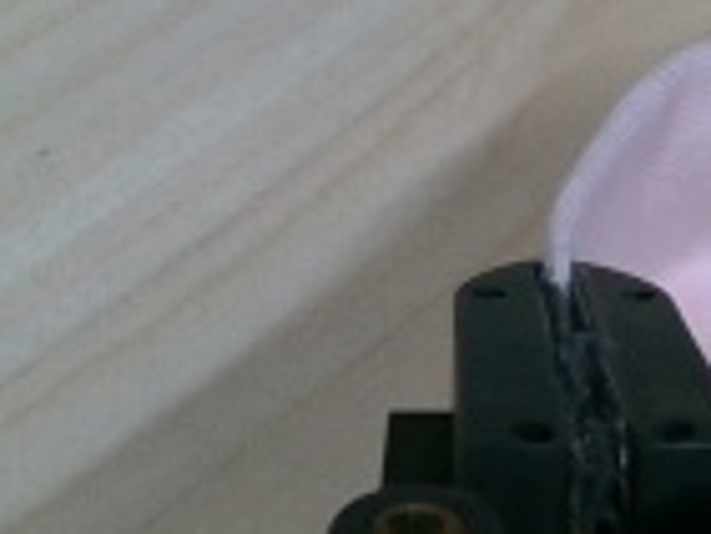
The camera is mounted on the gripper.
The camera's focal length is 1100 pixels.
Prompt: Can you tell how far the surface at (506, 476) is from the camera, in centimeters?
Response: ~7.7 centimeters

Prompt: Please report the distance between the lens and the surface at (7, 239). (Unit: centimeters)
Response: ~13.0 centimeters

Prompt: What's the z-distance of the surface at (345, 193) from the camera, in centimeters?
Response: ~13.9 centimeters

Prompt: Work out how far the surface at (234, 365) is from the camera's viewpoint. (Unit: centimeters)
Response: ~12.9 centimeters

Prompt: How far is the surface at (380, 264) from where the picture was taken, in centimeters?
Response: ~13.6 centimeters

